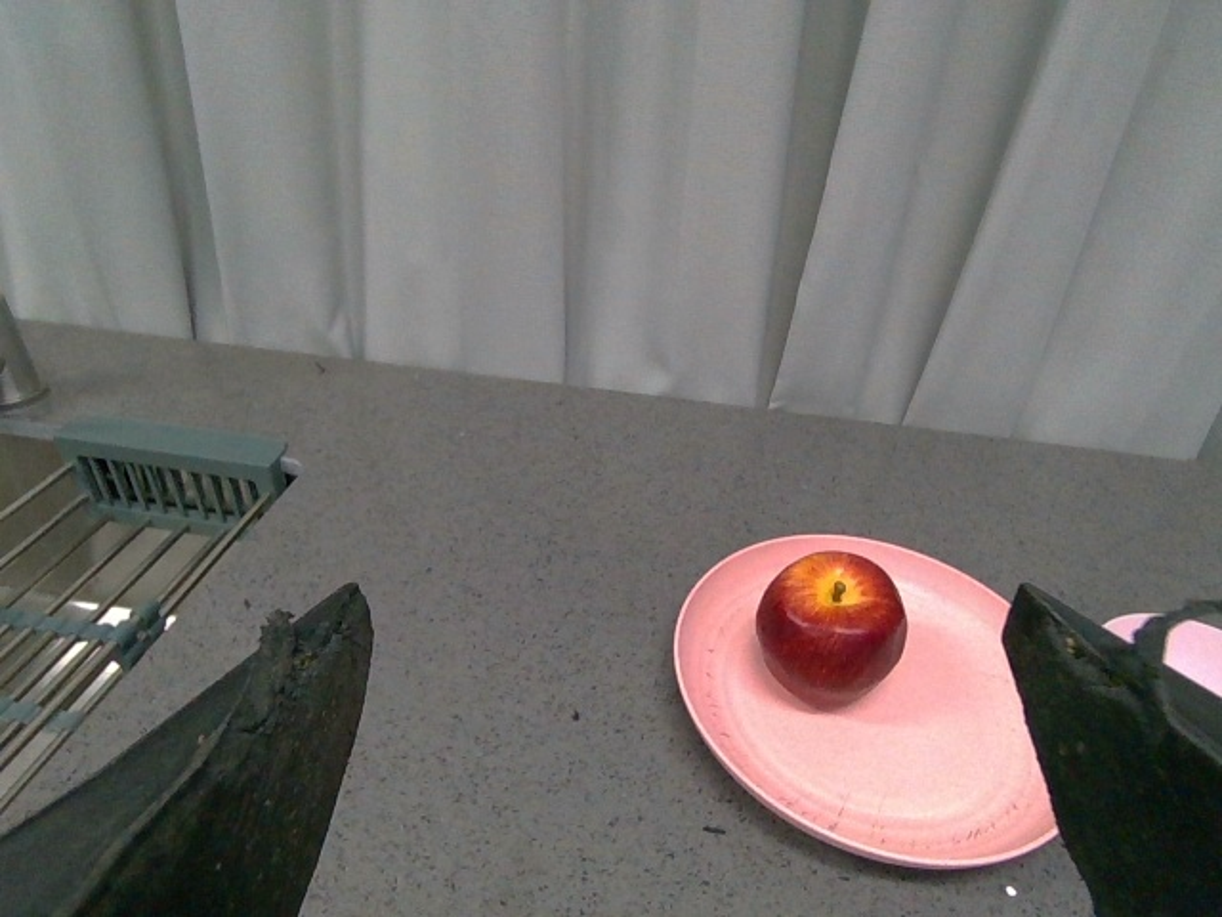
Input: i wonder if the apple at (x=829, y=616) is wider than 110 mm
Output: No
